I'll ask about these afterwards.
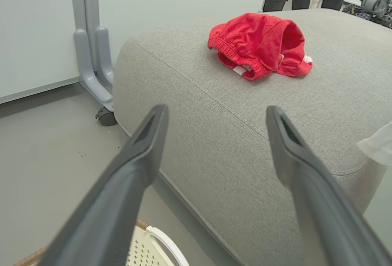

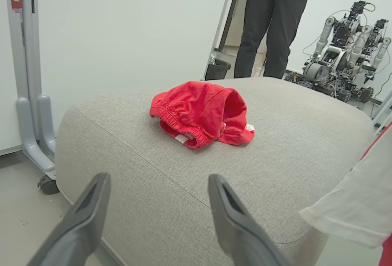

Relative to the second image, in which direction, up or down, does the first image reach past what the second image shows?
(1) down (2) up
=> 1
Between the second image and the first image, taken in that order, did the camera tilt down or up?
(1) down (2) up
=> 1
